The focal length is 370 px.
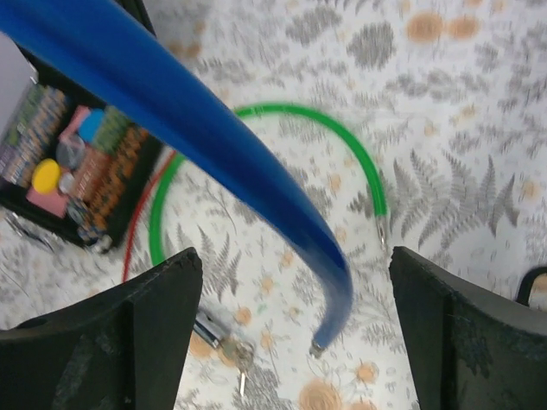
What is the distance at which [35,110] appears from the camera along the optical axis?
0.586 metres

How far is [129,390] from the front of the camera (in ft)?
0.288

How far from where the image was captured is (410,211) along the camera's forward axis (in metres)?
0.360

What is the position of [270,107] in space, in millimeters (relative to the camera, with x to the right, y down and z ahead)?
(-4, -119, 460)

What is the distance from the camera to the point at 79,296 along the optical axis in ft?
1.657

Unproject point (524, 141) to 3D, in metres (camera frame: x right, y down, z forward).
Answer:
(0.236, -0.060, 0.334)

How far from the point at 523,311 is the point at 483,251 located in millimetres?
277

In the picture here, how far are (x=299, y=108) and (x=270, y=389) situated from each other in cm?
30.8

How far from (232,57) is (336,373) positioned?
1.355 feet

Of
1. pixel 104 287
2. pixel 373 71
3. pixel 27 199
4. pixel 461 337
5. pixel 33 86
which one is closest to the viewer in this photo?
pixel 461 337

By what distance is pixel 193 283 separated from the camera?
0.139 meters

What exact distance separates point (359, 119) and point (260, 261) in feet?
0.627

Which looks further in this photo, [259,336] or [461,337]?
[259,336]

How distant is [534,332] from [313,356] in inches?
12.75

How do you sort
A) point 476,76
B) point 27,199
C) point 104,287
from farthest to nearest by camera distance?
point 27,199 → point 104,287 → point 476,76

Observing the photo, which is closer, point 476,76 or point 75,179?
point 476,76

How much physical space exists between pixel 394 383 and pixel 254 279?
17.3cm

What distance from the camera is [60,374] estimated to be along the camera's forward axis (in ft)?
0.208

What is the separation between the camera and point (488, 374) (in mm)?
70

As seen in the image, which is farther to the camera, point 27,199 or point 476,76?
point 27,199

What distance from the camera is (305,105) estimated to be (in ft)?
1.457

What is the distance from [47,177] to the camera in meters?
0.556

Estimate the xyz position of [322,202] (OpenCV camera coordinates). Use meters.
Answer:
(0.053, -0.003, 0.401)
